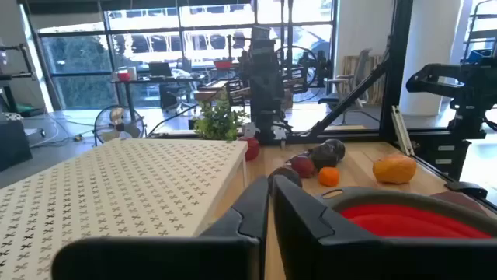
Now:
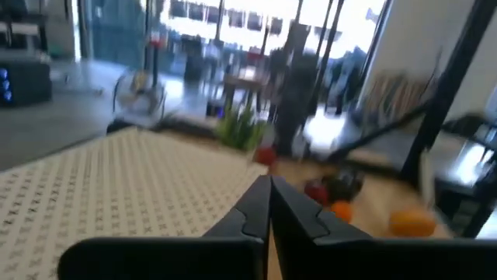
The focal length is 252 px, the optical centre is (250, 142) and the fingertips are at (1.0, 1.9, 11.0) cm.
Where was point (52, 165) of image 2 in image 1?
[46, 176]
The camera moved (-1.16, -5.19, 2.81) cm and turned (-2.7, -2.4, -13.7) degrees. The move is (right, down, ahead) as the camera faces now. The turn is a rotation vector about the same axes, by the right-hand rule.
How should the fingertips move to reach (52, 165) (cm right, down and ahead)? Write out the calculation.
In image 1: (46, 176)
Lens distortion: small
Without the rotation = (46, 176) rotated by (2.7, 2.4, 13.7) degrees = (62, 117)
Shift in y = 117 - 165 = -48 px
Pixels from centre = 117 - 142 = -25 px
Depth = (focal length · move down - pixels from centre · move ahead) / shift = (252 · (-5.19) - (-25) · 2.81) / (-48) = (-1307.88 - (-70.25)) / (-48) = -1237.63 / (-48) = 25.8 cm
Right of the camera ≈ -20.5 cm
Down from the camera ≈ 2.4 cm
From the fingertips = (right, down, depth) - fingertips = (-20.5, 2.4, 25.8) - (1.0, 1.9, 11.0) = (-21.5, 0.5, 14.8) cm
Between the fingers? no
